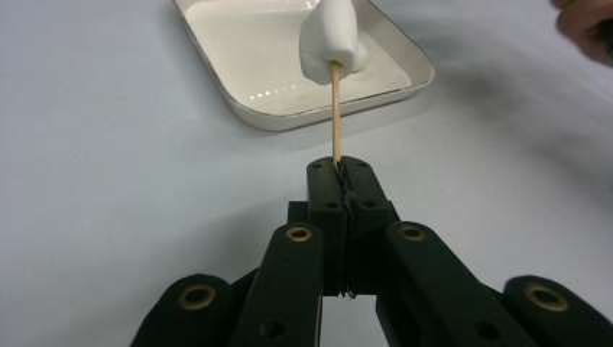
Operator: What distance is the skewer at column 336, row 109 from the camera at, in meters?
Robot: 0.134 meters.
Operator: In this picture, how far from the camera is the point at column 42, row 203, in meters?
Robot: 0.131 meters.
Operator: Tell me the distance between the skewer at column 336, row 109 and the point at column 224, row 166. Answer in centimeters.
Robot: 6.4 centimeters.
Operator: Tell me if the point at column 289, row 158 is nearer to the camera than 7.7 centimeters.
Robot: No.
